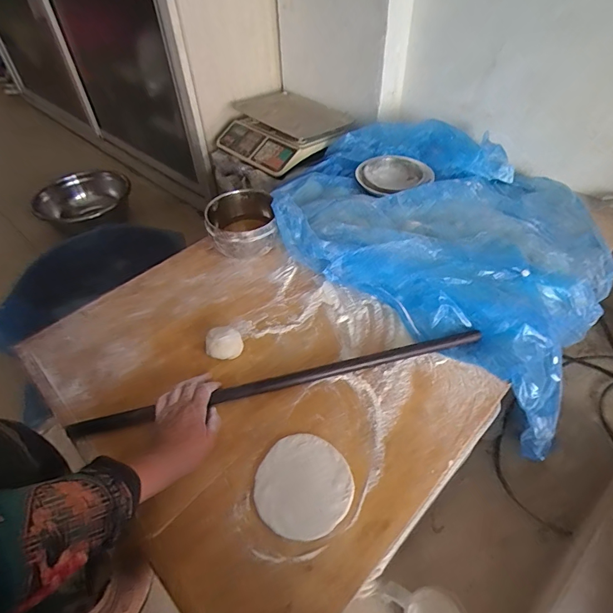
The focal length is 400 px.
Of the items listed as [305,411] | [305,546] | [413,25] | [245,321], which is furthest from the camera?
[413,25]

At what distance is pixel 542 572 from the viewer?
28.69 inches

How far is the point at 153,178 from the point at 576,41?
1739 millimetres

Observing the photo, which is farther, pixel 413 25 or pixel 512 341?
pixel 413 25

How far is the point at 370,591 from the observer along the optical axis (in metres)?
0.707

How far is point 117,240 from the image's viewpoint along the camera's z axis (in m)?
1.220

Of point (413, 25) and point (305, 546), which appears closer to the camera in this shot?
point (305, 546)

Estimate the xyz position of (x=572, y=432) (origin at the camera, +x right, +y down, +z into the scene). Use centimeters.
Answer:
(59.7, 28.3, 90.4)

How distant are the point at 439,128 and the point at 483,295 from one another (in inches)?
20.29

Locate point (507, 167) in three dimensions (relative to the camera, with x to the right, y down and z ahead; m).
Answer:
(0.511, -0.353, 1.022)

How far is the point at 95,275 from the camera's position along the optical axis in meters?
1.138

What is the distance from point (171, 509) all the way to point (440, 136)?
3.238 feet

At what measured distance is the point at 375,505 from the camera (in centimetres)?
53.1

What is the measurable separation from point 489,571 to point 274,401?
0.519m

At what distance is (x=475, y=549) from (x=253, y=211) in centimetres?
82.1

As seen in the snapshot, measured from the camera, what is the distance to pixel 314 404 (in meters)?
0.634

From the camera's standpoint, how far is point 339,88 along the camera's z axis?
124.2 centimetres

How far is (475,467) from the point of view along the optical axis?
0.850 metres

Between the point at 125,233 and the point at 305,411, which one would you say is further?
the point at 125,233

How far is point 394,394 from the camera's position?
641mm

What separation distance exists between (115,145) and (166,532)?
232.5 centimetres

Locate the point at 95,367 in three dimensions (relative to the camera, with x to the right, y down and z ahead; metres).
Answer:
(-0.371, 0.107, 0.709)

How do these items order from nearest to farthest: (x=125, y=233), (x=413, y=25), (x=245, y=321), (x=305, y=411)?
1. (x=305, y=411)
2. (x=245, y=321)
3. (x=413, y=25)
4. (x=125, y=233)
